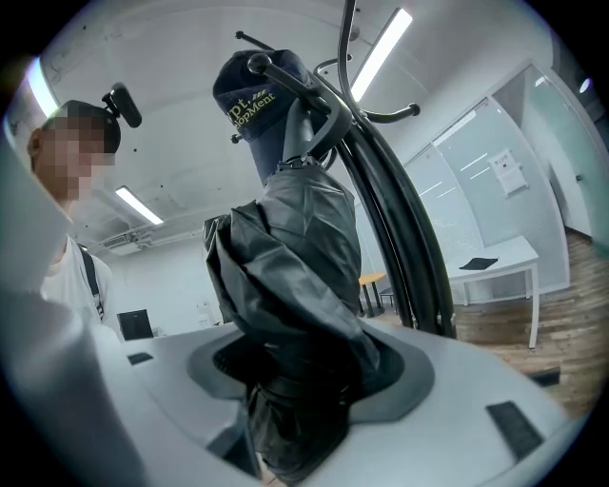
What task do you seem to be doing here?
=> Handling items at a coat rack
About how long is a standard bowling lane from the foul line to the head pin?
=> It is 60 feet, or about 18.3 metres, long.
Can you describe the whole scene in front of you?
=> I'm in a bright, office-like room with white walls, glass partitions and a wood-look floor. A black coat rack stands close to me with a dark blue cap on it, and black, wrinkled material is bunched up in front of it. A person in a white shirt and a dark cap is on the left, and a white table stands on the right.
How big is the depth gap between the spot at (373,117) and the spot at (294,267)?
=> 6.0 centimeters
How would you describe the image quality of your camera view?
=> Wide fisheye view with dark corners
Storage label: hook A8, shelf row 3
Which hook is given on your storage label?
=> The label gives hook A8.
